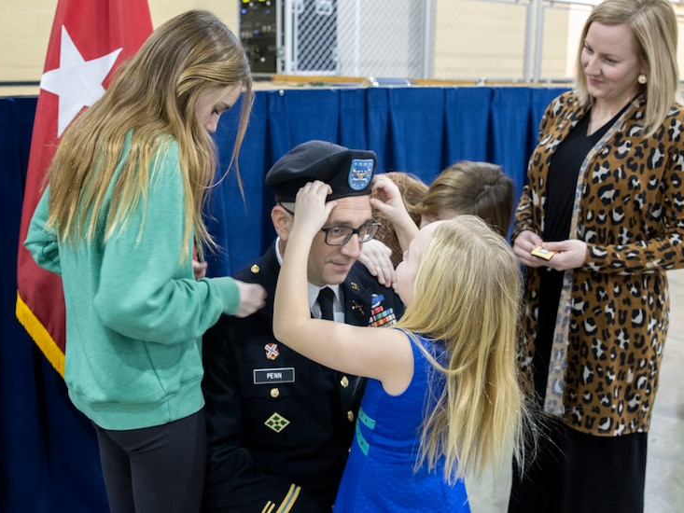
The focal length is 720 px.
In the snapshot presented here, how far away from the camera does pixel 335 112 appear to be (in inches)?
114

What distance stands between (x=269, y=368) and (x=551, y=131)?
1.20 m

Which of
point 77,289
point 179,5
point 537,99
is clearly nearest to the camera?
point 77,289

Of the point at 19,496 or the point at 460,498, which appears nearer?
the point at 460,498

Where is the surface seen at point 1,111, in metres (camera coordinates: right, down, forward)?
(-1.07, -0.46, 2.23)

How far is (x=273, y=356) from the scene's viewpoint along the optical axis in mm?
1670

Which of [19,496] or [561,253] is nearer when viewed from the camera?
[561,253]

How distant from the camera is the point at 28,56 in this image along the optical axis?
13.9 ft

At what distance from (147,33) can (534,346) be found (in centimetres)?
154

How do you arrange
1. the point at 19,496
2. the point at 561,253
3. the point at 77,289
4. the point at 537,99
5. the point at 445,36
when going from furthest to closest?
the point at 445,36 > the point at 537,99 > the point at 19,496 > the point at 561,253 > the point at 77,289

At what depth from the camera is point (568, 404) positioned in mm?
2198

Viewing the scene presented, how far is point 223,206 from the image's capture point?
2.61 meters

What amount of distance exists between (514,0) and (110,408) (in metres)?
4.54

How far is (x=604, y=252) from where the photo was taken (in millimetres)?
2002

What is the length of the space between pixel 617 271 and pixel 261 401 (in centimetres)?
106

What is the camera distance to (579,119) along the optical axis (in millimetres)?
2159

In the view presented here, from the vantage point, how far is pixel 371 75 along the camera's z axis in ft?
18.2

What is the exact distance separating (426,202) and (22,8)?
10.00 ft

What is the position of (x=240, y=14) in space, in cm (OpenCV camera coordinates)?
(-70, -167, 491)

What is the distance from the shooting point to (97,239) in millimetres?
1435

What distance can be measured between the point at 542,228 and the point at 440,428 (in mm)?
983

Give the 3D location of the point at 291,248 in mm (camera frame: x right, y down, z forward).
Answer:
(-103, -16, 1454)

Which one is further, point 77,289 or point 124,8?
point 124,8
